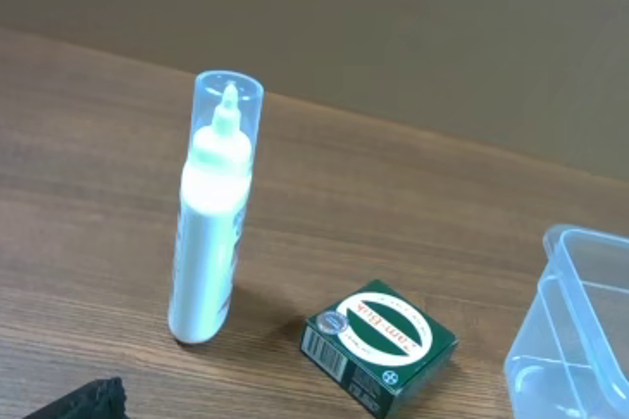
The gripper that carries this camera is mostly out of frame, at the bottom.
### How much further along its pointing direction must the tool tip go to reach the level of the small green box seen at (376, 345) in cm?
16.5 cm

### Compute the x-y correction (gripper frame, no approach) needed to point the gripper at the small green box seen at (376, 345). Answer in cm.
Left: 1.2 cm, down: 12.2 cm

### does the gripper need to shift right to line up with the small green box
Nope

